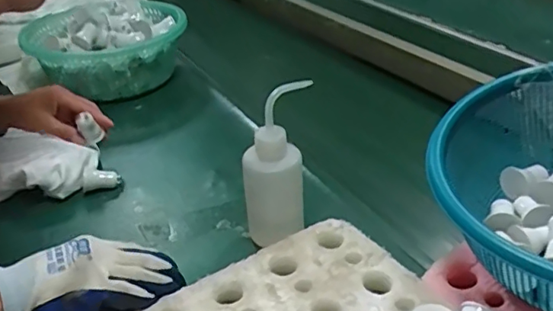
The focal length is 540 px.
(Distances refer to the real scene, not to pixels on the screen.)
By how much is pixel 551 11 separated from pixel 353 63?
536 millimetres

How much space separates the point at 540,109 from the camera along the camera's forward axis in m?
0.556

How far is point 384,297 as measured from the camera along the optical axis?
484 millimetres

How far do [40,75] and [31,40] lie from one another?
64 millimetres

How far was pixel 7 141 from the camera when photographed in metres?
0.691

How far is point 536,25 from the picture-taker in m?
1.135

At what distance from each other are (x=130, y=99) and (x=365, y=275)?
57.5 cm

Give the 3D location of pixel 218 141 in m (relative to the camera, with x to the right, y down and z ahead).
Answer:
(-0.085, -0.021, 0.781)

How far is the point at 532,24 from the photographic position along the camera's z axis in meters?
1.138

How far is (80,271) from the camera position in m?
0.467

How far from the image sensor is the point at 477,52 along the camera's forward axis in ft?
3.391

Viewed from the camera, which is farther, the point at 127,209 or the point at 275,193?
the point at 127,209

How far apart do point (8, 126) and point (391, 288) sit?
21.48 inches

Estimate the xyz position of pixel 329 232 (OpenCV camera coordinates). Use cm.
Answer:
(5.5, 8.0, 55.6)

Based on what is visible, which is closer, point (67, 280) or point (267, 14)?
point (67, 280)

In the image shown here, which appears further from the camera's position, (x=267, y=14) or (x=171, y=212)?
(x=267, y=14)

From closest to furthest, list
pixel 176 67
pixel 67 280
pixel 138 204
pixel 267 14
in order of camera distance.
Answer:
pixel 67 280, pixel 138 204, pixel 176 67, pixel 267 14

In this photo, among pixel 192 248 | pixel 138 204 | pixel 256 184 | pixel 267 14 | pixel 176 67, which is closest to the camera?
pixel 256 184

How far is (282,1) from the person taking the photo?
1.241m

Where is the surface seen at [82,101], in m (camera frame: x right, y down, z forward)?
(-0.255, -0.071, 0.707)

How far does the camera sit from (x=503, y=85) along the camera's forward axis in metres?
0.541

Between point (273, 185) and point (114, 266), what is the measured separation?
0.560ft

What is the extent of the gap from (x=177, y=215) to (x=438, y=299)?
0.317m
